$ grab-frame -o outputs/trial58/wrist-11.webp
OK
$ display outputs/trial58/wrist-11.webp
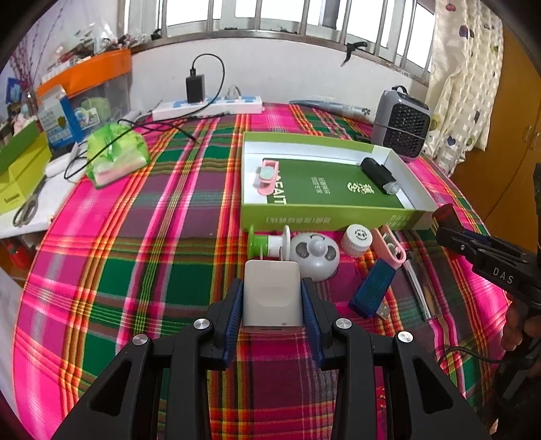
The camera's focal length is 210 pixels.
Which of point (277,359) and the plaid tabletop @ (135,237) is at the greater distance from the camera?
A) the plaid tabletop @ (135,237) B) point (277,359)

A

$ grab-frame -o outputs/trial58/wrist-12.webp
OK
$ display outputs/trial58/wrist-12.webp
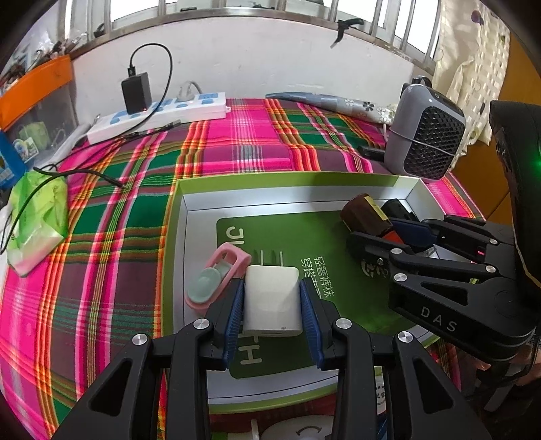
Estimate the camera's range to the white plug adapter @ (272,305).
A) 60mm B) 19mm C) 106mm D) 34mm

C

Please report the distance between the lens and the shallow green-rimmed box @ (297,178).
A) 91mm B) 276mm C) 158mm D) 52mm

C

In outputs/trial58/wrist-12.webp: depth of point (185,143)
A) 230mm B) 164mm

A

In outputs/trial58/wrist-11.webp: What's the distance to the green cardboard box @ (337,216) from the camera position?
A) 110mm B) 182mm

B

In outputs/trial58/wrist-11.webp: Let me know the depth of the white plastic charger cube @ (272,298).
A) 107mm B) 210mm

A

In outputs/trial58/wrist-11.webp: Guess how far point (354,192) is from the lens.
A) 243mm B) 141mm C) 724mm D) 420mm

A

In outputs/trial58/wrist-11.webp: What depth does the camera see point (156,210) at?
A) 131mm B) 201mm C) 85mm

B

